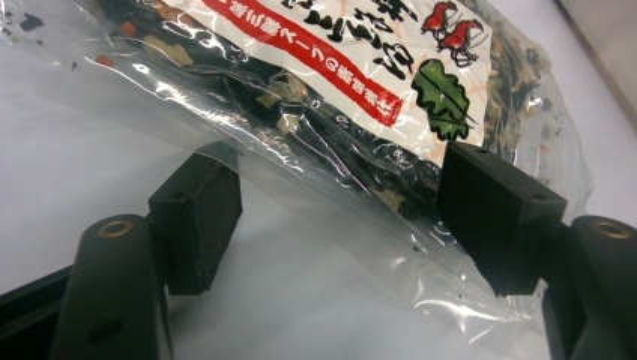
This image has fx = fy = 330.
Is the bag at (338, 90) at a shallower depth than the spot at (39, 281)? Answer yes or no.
no
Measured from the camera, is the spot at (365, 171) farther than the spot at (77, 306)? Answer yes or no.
yes
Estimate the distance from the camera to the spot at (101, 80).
8.4 cm
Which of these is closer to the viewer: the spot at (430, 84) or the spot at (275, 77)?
the spot at (275, 77)
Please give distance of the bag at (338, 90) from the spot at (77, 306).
8.6 cm
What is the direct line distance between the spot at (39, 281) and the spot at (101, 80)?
5.1 cm
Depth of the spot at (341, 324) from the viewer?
10.3 cm
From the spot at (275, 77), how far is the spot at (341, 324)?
8.0 cm
